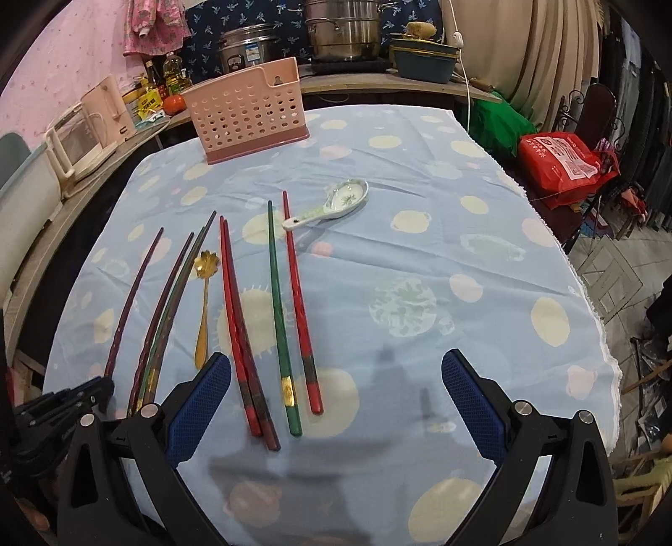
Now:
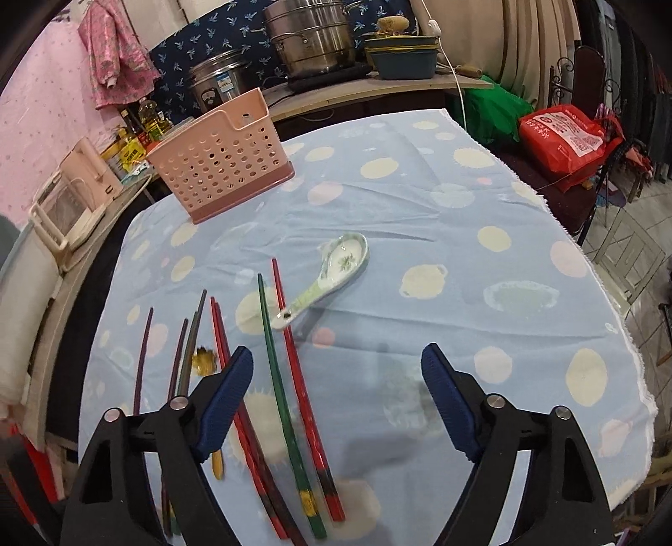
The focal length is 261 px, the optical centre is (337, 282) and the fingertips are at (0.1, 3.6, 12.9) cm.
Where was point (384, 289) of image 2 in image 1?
[378, 222]
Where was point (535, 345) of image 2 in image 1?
[503, 283]
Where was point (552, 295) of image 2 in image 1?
[520, 252]
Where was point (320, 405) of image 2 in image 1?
[312, 301]
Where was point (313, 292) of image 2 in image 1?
[319, 212]
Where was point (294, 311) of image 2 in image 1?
[302, 219]
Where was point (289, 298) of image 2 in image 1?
[296, 214]
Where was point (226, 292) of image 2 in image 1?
[235, 213]
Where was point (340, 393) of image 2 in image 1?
[331, 292]
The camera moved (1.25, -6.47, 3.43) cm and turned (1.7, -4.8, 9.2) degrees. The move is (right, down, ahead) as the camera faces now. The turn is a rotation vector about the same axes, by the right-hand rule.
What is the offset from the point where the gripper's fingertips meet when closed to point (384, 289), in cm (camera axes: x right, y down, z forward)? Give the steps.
In image 1: (378, 222)
Lens distortion: small
Corrected for the turn = (378, 222) rotated by (-1.7, 4.8, -9.2) degrees = (391, 222)
Parallax in y = 222 - 289 = -67 px
Pixels from centre = 222 - 282 = -60 px
Depth = (focal length · move down - pixels from centre · move ahead) / parallax = (261 · (-6.47) - (-60) · 3.43) / (-67) = (-1688.67 - (-205.8)) / (-67) = -1482.87 / (-67) = 22.1 cm
Right of the camera = (x - centre x) · depth / focal length = (384 - 337) · 22.1 / 261 = 4.0 cm
Down from the camera = (y - centre y) · depth / focal length = (289 - 282) · 22.1 / 261 = 0.6 cm
From the fingertips = (right, down, depth) - fingertips = (4.0, 0.6, 22.1) - (0.1, 3.6, 12.9) = (3.9, -3.0, 9.2) cm
Between the fingers? no
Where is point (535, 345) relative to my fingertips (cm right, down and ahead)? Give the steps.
In image 1: (503, 283)
Lens distortion: too large to triangulate
Depth ≈ 14.8 cm
Right of the camera ≈ 14.7 cm
Down from the camera ≈ 4.7 cm
From the fingertips = (right, down, depth) - fingertips = (14.7, 4.7, 14.8) - (0.1, 3.6, 12.9) = (14.6, 1.1, 1.9) cm
Between the fingers? no
